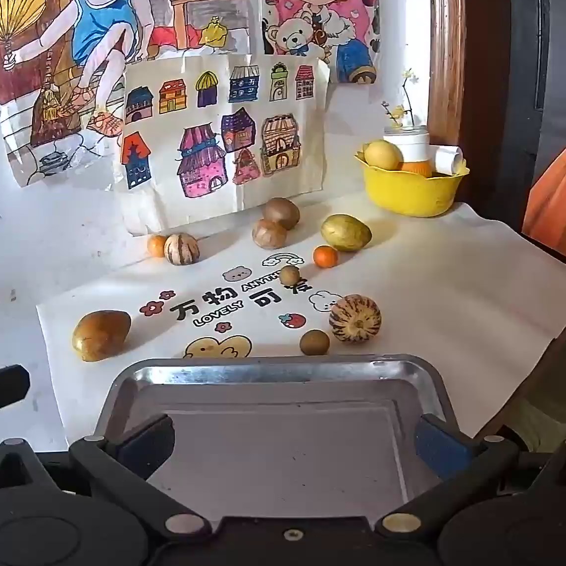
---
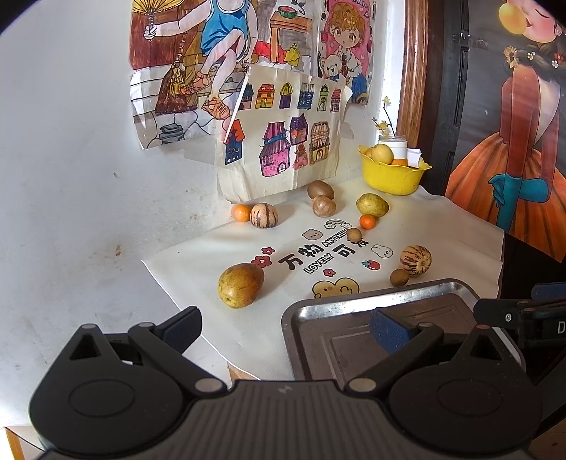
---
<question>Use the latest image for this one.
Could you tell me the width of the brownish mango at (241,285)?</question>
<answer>5.2 centimeters</answer>
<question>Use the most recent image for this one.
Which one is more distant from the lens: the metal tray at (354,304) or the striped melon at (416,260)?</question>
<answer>the striped melon</answer>
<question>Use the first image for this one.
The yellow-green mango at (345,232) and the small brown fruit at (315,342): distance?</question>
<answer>21.2 centimeters</answer>
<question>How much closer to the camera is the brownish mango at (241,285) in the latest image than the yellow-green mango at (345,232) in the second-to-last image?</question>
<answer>20.4 centimeters</answer>
